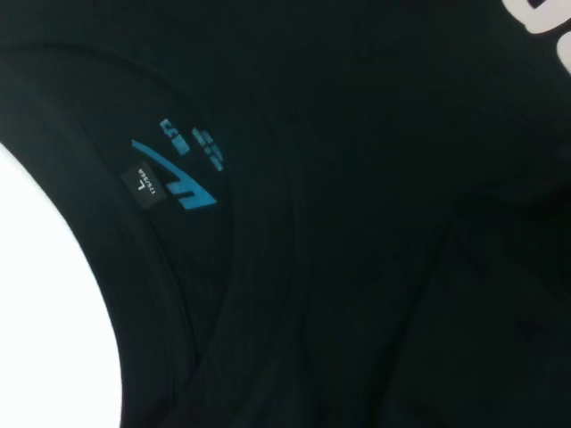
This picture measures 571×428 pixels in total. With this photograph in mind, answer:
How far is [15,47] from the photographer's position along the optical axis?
0.210 meters

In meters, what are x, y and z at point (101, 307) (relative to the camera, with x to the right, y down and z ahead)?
(-0.072, 0.035, 0.207)

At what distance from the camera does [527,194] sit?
0.209 m

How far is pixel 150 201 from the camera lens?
0.208 meters

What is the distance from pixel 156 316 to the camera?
0.206 m

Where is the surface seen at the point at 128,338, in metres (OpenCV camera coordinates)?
(-0.062, 0.047, 0.206)

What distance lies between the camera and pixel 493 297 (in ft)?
0.679

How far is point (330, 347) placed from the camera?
0.206m

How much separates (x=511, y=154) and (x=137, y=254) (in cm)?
14.8

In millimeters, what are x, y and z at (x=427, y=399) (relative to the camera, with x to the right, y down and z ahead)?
(52, 70, 206)

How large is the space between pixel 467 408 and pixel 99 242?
15.3 cm

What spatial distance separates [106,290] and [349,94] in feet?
0.393

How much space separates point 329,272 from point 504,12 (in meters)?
0.121

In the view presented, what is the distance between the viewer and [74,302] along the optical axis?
0.207 metres

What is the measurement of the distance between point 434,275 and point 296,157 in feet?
0.228

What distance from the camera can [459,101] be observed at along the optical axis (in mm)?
210

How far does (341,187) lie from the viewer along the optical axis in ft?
0.685

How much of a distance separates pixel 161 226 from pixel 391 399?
10.9 centimetres
